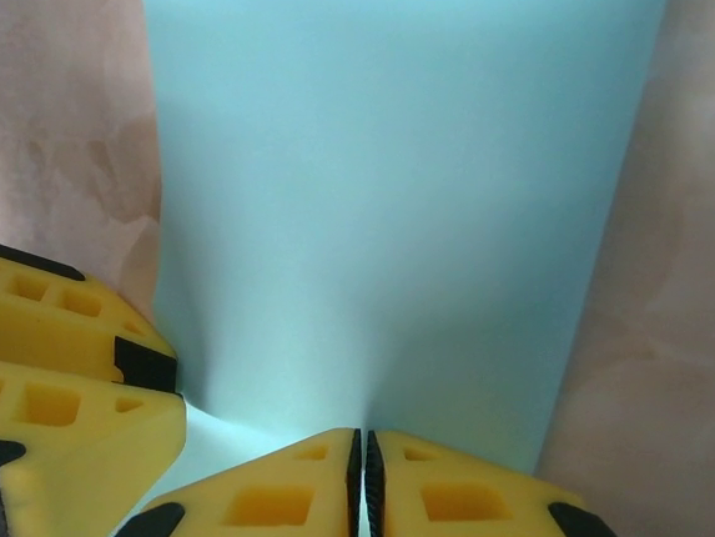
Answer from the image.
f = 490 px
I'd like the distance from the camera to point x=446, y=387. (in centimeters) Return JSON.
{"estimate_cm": 8.3}
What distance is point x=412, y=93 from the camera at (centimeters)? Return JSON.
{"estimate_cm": 7.6}
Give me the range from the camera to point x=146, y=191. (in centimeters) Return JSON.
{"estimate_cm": 12.2}
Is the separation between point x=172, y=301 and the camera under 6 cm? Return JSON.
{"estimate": false}
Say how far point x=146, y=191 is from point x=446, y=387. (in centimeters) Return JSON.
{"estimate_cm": 8.7}
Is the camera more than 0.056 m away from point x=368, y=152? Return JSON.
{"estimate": true}
